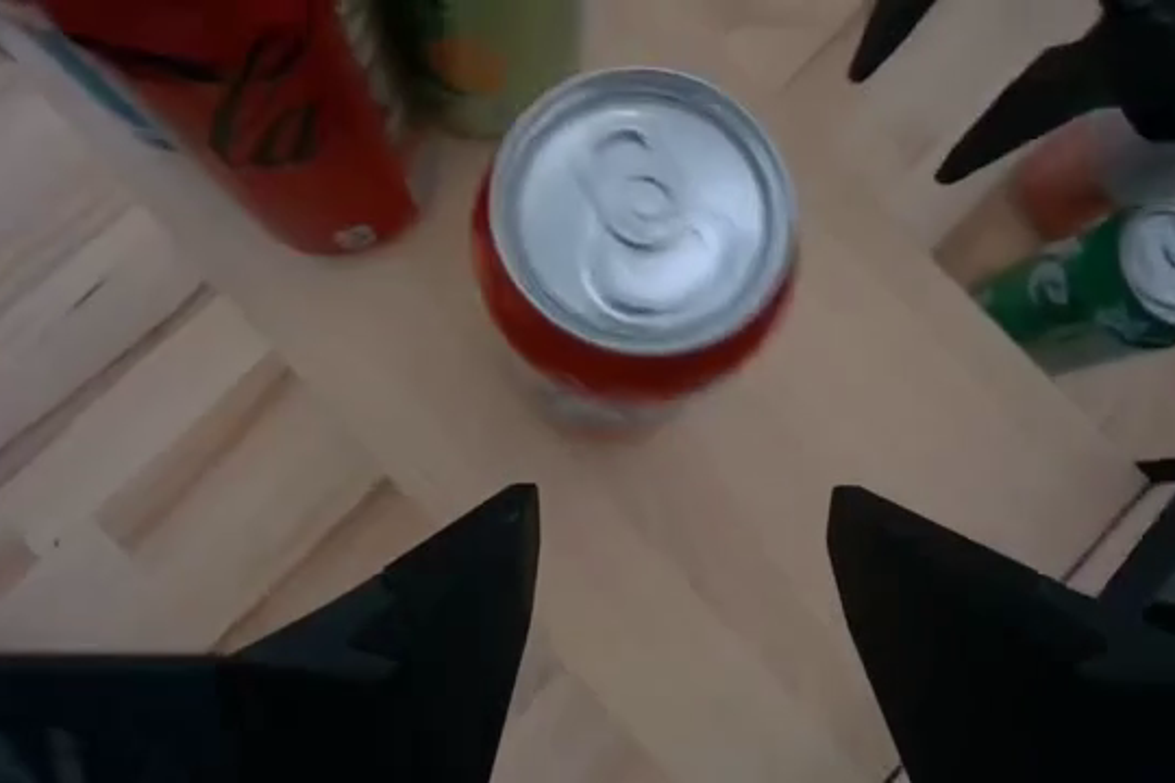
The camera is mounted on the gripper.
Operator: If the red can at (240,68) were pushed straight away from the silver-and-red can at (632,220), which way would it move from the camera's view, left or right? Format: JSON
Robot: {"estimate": "left"}
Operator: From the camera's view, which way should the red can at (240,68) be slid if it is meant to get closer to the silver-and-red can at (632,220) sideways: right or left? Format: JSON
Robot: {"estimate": "right"}
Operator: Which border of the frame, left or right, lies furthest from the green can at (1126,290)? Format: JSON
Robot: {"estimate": "left"}
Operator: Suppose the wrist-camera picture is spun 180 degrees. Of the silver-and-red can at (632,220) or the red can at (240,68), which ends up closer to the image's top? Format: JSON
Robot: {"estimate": "the silver-and-red can"}
